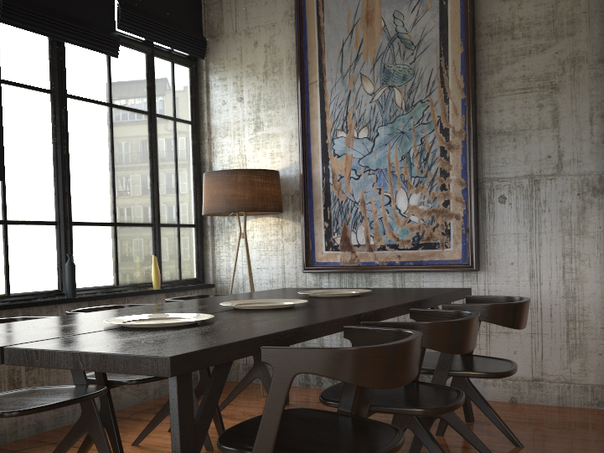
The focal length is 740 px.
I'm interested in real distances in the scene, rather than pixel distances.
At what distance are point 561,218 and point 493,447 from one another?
210 cm

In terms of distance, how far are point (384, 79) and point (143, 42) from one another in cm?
223

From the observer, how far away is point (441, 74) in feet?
21.2

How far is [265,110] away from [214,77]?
0.72 meters

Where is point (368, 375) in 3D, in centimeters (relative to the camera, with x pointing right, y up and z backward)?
(23, -53, -261)

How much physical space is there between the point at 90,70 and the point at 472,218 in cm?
343

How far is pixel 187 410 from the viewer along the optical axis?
260cm

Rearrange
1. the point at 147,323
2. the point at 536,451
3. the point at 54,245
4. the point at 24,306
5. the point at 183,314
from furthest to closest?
the point at 54,245
the point at 24,306
the point at 536,451
the point at 183,314
the point at 147,323

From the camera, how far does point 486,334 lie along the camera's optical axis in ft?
20.7

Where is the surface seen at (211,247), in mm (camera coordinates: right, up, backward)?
(-927, -215, -7573)

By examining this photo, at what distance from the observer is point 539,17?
6.16 meters

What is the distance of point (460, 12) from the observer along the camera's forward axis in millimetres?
6392

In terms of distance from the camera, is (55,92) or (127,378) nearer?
(127,378)

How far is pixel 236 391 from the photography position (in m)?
5.89

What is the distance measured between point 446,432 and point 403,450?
581mm

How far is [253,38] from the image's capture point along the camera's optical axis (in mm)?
7404

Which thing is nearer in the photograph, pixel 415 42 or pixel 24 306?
pixel 24 306

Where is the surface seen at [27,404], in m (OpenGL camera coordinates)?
(-1.38, -0.89, -3.63)

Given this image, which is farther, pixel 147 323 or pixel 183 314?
pixel 183 314

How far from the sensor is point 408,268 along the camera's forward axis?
6494mm

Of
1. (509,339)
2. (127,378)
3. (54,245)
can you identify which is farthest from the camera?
(509,339)

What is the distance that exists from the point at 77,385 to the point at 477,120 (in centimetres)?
397

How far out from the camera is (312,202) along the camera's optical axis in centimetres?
701
